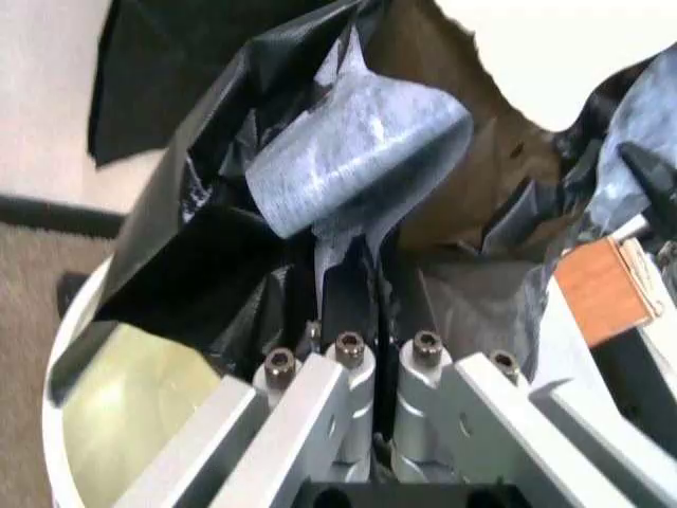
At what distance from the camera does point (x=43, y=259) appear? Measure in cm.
50
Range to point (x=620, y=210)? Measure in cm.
24
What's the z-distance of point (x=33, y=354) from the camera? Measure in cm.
46
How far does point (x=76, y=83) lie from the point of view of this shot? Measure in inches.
15
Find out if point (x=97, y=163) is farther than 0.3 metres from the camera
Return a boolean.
true
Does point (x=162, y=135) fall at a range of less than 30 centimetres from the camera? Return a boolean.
false
